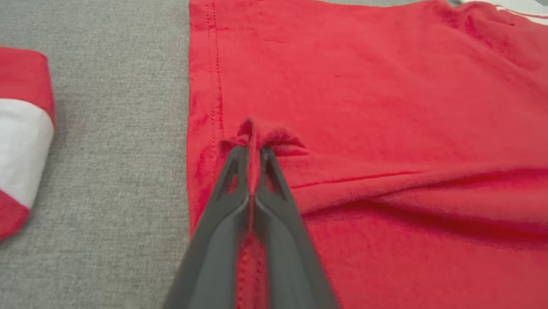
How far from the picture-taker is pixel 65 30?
18.3cm

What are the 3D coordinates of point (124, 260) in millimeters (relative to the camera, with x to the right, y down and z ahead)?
(-55, 39, 107)

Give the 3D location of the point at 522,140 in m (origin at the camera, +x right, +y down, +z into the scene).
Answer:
(0.133, -0.008, 0.174)

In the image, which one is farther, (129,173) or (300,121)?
(300,121)

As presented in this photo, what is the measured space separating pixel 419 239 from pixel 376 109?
2.88 inches

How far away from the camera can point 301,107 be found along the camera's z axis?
166 millimetres

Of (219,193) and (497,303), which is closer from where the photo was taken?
(219,193)

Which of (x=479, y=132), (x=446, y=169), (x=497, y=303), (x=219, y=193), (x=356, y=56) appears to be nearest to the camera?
(x=219, y=193)

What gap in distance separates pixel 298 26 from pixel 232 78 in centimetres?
7.6

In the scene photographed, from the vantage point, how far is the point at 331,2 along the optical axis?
0.856 feet

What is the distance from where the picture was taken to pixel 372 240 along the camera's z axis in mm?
128

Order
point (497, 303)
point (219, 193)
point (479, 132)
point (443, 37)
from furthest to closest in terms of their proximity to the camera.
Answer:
point (443, 37) → point (479, 132) → point (497, 303) → point (219, 193)

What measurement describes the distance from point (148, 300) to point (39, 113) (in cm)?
8.5

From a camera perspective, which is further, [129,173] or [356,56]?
[356,56]

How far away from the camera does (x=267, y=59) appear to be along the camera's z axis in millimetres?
186

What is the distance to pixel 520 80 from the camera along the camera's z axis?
20.8 centimetres

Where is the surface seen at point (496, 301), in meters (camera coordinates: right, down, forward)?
(0.084, 0.055, 0.123)

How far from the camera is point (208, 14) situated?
0.197 metres

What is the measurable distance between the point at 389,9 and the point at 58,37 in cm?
24.5

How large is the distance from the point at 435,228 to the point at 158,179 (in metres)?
0.119

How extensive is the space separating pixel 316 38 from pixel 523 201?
143 mm

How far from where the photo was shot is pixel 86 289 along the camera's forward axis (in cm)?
10.0

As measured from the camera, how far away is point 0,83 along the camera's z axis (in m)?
0.112
